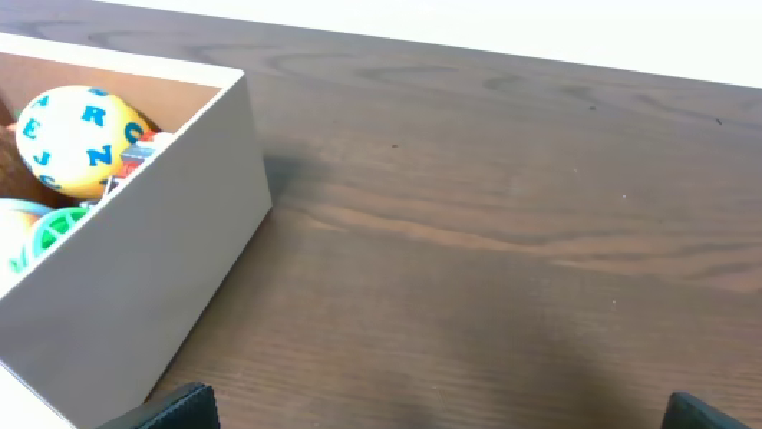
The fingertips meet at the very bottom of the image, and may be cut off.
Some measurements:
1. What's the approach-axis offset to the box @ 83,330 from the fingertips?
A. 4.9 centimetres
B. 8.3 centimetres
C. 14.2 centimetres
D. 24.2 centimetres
B
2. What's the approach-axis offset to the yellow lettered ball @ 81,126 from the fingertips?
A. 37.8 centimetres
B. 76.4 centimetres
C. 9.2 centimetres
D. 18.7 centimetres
D
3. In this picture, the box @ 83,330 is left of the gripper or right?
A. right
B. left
B
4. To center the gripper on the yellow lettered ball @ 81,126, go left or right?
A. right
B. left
B
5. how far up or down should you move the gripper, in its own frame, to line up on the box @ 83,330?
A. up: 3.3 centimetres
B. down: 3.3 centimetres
B
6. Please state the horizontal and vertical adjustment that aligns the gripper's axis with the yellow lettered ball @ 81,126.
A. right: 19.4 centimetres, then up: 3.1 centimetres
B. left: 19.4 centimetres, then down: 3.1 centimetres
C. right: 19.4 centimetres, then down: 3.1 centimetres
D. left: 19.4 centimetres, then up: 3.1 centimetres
D
